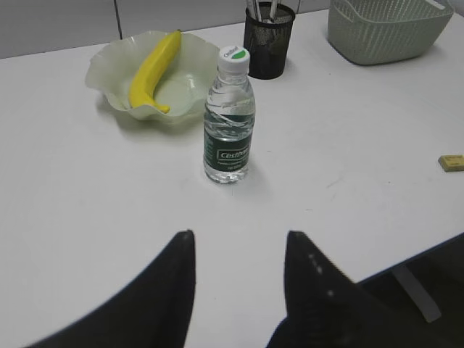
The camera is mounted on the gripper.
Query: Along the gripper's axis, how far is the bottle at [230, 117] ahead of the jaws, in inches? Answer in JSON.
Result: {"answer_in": 10.5}
